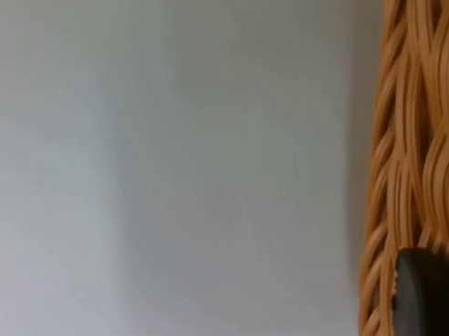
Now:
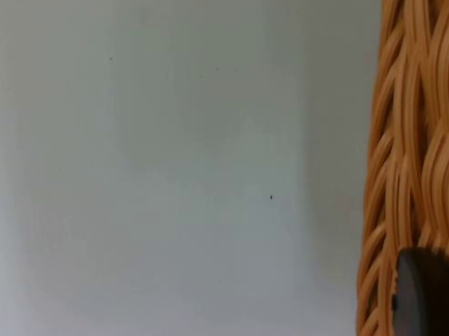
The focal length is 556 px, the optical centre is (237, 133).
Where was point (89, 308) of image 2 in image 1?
out of view
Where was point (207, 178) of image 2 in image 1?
hidden
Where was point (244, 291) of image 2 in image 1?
out of view
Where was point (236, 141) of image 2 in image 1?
hidden
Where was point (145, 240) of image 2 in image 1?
out of view
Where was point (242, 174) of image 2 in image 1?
hidden
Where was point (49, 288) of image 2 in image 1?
out of view
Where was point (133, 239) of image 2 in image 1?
out of view
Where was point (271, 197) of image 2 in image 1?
out of view
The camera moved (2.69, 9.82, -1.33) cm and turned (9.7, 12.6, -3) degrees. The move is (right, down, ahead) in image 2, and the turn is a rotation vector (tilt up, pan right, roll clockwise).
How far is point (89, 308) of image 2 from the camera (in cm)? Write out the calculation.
In image 1: out of view, so can't triangulate
Depth ~ 24.0 cm
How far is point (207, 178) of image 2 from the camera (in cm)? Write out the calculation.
In image 1: hidden, so can't triangulate
Depth ~ 25.8 cm
